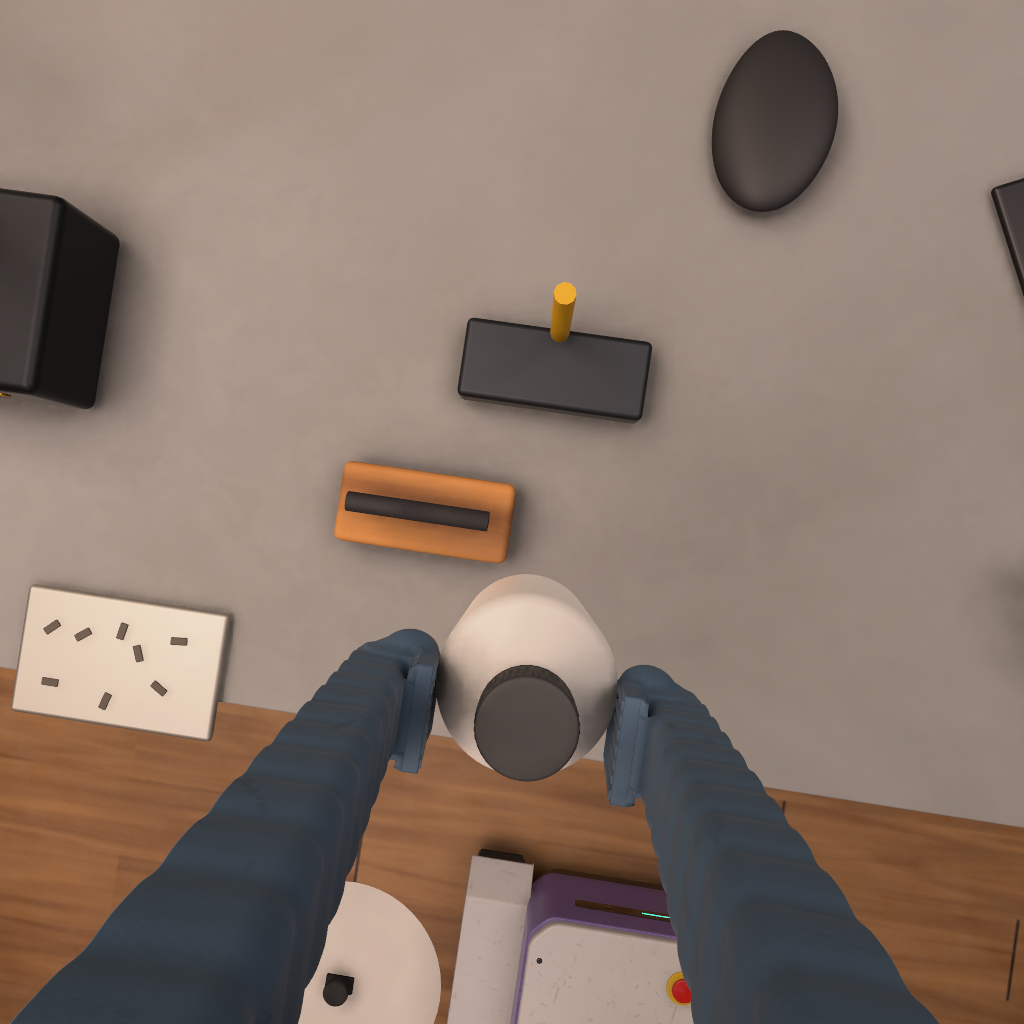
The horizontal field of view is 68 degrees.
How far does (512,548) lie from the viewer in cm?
58.5

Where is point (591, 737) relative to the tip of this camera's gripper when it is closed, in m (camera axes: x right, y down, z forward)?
(0.025, 0.005, -0.016)

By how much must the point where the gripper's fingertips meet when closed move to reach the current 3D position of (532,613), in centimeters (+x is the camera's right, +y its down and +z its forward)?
(0.4, -4.0, -1.6)

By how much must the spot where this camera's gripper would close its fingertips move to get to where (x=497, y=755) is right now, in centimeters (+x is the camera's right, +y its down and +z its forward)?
(-0.8, -0.5, -6.7)

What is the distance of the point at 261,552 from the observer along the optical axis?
59.0cm

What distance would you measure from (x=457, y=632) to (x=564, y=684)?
0.190 feet

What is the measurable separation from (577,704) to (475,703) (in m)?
0.035

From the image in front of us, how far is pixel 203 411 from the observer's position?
23.37 inches

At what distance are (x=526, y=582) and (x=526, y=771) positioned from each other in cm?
12.5

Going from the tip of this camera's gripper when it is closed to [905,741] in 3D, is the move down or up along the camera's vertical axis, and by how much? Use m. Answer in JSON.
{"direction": "down", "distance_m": 0.096}

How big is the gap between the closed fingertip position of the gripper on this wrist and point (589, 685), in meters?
0.038

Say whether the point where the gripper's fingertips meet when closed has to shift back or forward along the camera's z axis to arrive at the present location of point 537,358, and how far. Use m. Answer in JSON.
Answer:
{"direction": "forward", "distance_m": 0.269}

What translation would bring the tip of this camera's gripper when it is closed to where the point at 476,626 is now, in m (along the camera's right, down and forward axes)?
(-0.017, -0.035, -0.014)

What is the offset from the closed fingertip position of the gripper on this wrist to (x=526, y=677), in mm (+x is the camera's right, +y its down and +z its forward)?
(0, -28, -67)

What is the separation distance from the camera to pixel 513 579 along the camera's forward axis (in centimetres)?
36.9

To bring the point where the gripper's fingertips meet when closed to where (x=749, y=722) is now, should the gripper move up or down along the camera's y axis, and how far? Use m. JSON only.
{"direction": "down", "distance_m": 0.083}

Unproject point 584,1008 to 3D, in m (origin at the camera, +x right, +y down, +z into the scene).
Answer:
(0.105, 0.716, 1.091)

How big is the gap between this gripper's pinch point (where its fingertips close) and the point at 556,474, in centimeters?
31.2

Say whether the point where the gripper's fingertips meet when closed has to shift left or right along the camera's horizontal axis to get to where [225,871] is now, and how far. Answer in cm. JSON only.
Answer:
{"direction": "left", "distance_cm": 4.5}

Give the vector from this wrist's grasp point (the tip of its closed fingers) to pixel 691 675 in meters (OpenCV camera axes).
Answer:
(0.133, 0.048, 0.286)
